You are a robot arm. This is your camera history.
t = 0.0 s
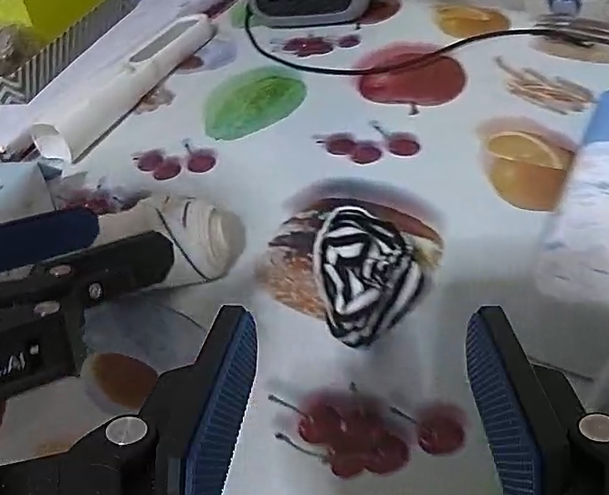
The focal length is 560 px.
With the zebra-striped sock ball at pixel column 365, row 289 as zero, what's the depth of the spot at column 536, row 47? I'd say 16.5 cm.
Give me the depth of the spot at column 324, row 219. It's 32.2 cm away.
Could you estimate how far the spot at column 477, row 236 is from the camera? Around 28.9 cm.
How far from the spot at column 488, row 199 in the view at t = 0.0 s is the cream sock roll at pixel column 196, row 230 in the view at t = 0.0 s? Approximately 16.1 cm.
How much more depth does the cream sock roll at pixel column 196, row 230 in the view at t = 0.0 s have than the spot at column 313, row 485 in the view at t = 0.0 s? By about 6.3 cm.
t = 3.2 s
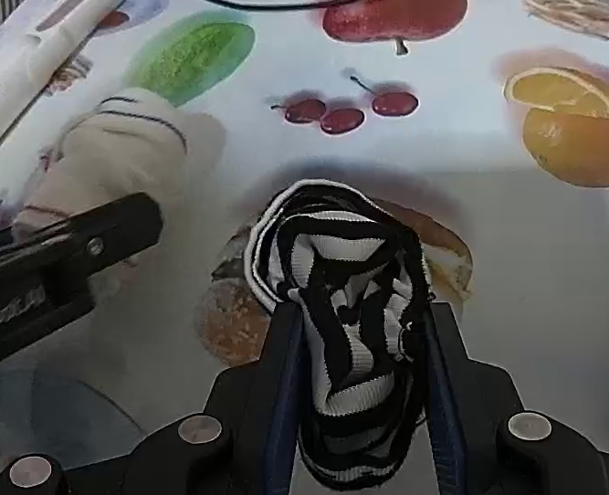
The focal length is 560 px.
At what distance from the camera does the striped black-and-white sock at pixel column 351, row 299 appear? Maybe 11.7 cm.
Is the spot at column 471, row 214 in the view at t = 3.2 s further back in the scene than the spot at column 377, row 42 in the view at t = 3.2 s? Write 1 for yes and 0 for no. 0
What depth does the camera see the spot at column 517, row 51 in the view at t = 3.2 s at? Maybe 24.6 cm.
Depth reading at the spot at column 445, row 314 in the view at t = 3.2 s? Close to 11.2 cm.
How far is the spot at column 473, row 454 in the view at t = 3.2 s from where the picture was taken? About 7.6 cm.
